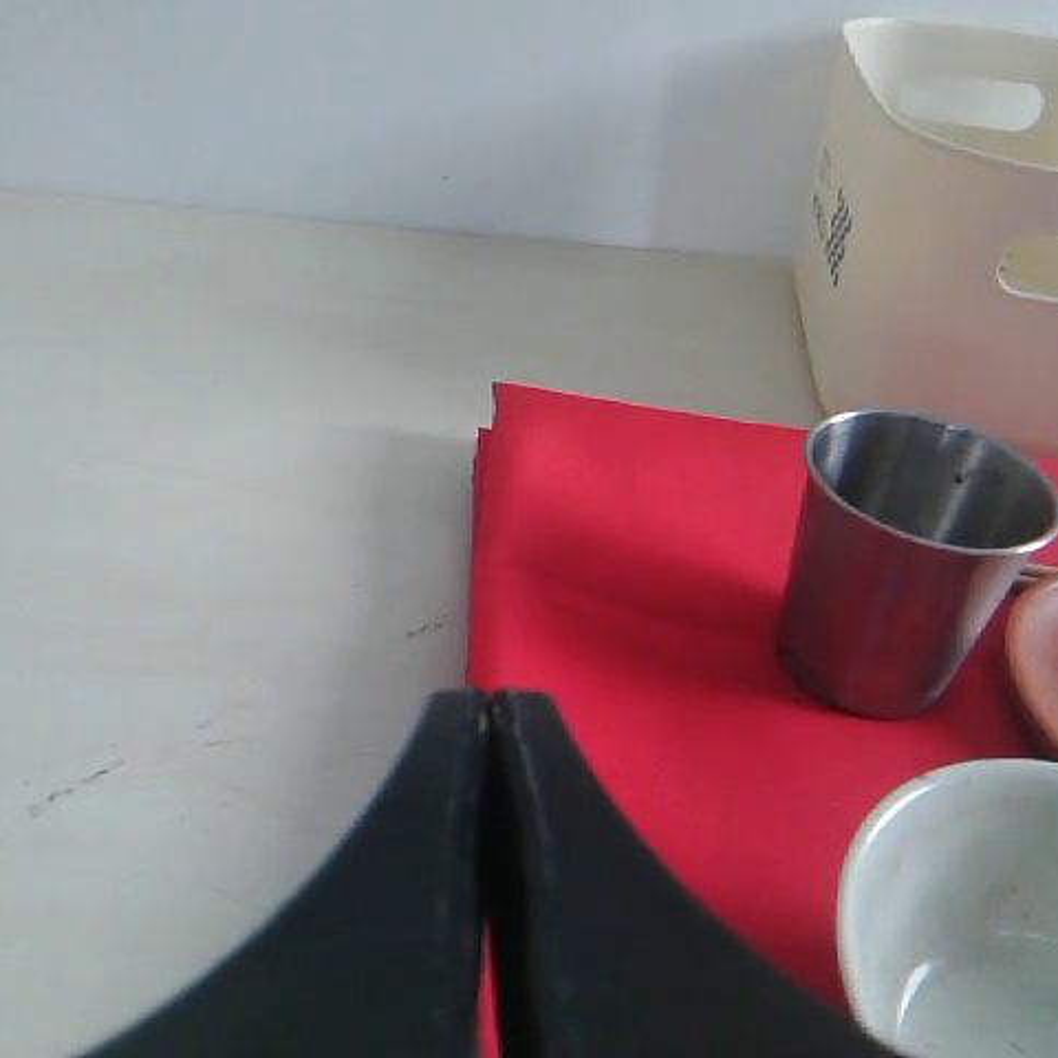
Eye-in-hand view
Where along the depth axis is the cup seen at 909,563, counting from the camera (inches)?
12.4
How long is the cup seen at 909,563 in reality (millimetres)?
99
